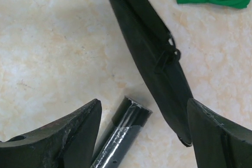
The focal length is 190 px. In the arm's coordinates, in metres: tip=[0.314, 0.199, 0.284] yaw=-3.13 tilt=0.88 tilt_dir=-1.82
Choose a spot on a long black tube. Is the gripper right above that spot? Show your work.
Long black tube: pixel (121, 141)
Where the gripper would land: (108, 83)
Gap right in the picture ≈ 0.017 m
Gap up in the picture ≈ -0.109 m
Picture right, in the arm's axes = (cos(yaw), sin(yaw)) = (cos(-3.13), sin(-3.13)) = (-1.000, -0.012)
Picture up, in the arm's axes = (-sin(yaw), cos(yaw)) = (0.012, -1.000)
Move = gap right * picture right + gap up * picture up = 0.017 * (-1.000, -0.012) + (-0.109) * (0.012, -1.000) = (-0.018, 0.109) m
New position = tip + move = (0.314, 0.199) + (-0.018, 0.109) = (0.296, 0.308) m
Length of the move = sqrt((-0.018)^2 + 0.109^2) = 0.110 m
Lined up (within 0.02 m)? 0.110 >= 0.02, so no
